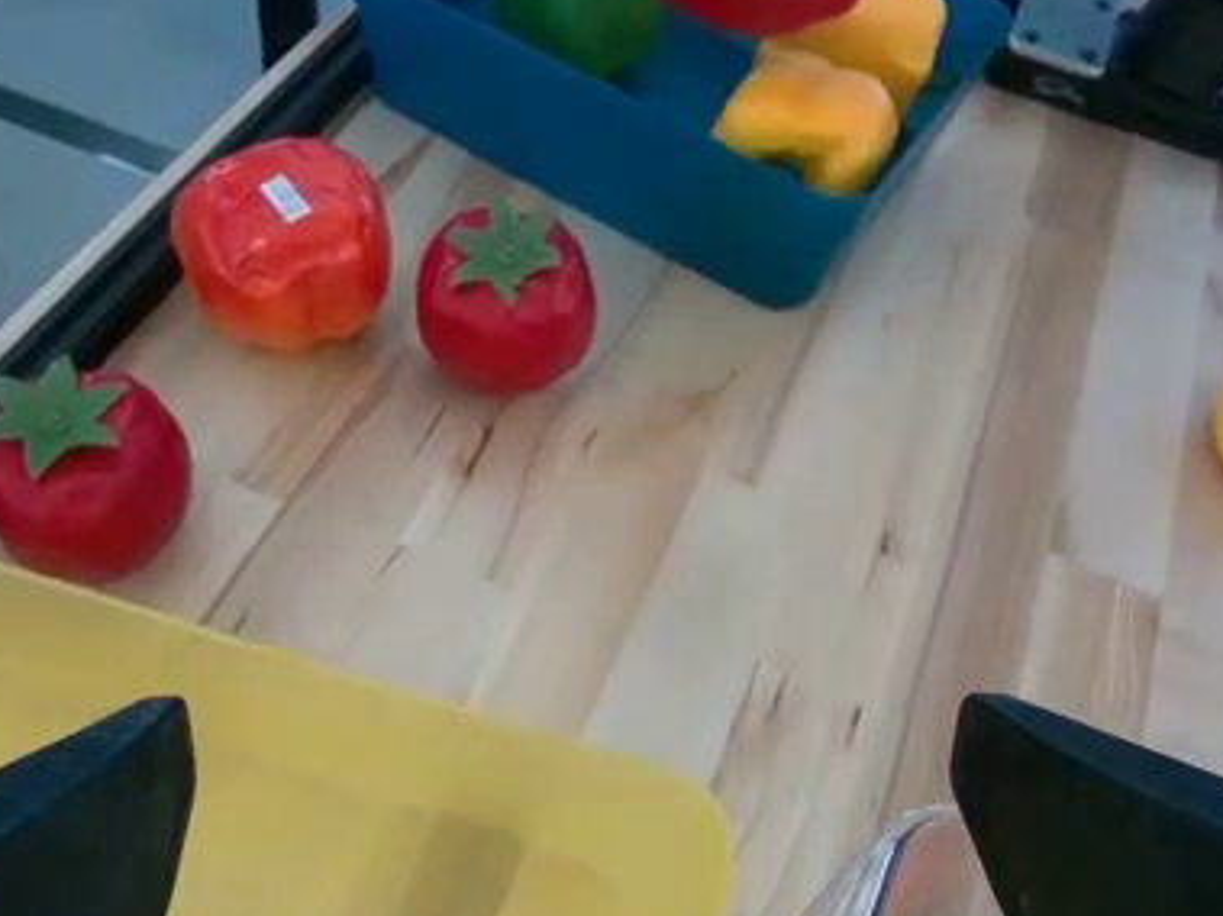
Should the camera pan right to bring the green calyx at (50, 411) to the centre of the shot? Return JSON.
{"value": "no"}
If the picture stays fixed, which way must the frame move to put the green calyx in the centre, left or right? Return JSON.
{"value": "left"}
